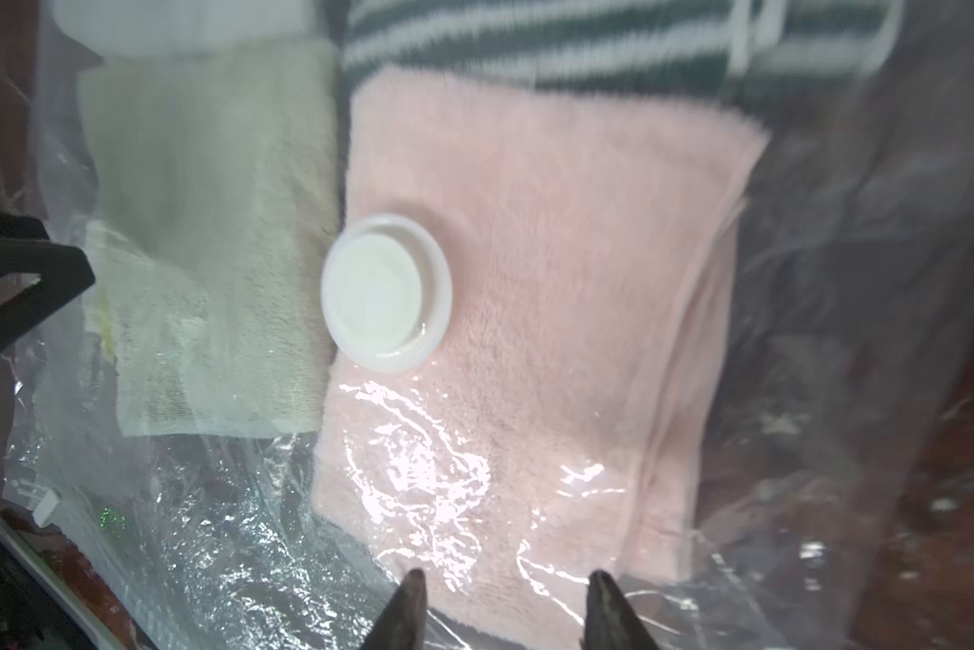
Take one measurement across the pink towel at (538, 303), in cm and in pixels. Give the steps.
Actual size: about 19.2 cm
Endpoints: (501, 636), (562, 94)
Size in pixels = sqrt((562 - 501)^2 + (636 - 94)^2) = 545 px
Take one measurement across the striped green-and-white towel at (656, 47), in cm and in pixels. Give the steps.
Actual size: about 20.3 cm
Endpoints: (345, 47), (891, 47)
Size in pixels = 891 - 345 = 546 px
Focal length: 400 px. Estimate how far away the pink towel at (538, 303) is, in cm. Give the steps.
Distance = focal length * actual size / size in pixels = 400 * 19.2 / 545 = 14.1 cm
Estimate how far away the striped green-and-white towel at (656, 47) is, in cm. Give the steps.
Distance = focal length * actual size / size in pixels = 400 * 20.3 / 546 = 14.9 cm
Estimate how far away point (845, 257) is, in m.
0.141
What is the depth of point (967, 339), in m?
0.131
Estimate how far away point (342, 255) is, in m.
0.142
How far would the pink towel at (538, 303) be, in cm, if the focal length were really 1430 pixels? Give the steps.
Distance = focal length * actual size / size in pixels = 1430 * 19.2 / 545 = 50.4 cm
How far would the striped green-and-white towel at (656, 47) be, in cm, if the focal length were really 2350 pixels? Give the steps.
Distance = focal length * actual size / size in pixels = 2350 * 20.3 / 546 = 87.4 cm
